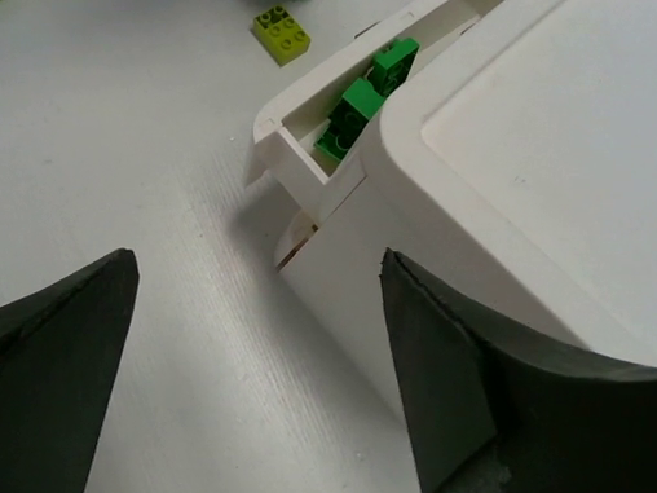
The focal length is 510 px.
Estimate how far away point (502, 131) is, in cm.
20.1
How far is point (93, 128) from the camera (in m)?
0.428
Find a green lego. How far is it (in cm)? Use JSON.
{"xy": [277, 30], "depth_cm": 46.4}
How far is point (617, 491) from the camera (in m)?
0.052
